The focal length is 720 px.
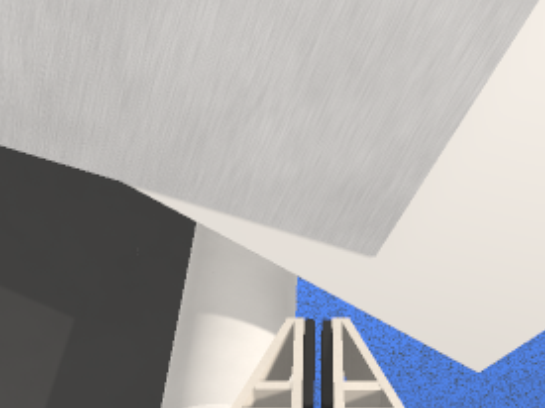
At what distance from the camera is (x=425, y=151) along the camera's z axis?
1.101 ft

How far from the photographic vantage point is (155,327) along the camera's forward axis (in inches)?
27.01

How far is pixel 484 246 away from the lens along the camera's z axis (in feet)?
1.226

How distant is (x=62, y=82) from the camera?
324mm

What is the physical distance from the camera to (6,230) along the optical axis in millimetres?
659

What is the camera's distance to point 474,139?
0.331m
